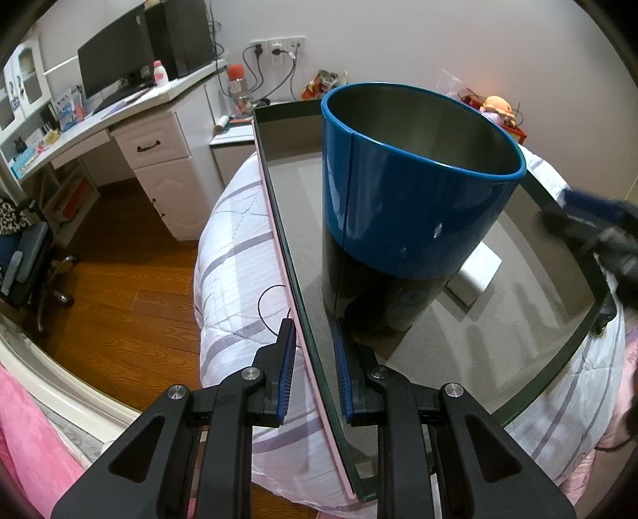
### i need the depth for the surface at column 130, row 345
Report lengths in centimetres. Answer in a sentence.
The z-distance from the camera to the surface at column 130, row 345 is 79.7 centimeters.

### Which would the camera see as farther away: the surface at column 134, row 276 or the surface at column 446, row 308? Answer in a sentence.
Ranking the surface at column 134, row 276 and the surface at column 446, row 308 by depth, the farther comes out as the surface at column 134, row 276.

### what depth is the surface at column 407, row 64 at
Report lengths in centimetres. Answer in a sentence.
From where the picture was taken, the surface at column 407, row 64 is about 76.7 centimeters away.

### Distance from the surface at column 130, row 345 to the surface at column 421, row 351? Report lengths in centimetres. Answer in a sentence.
A string stretched from the surface at column 421, row 351 to the surface at column 130, row 345 would measure 112.3 centimeters.

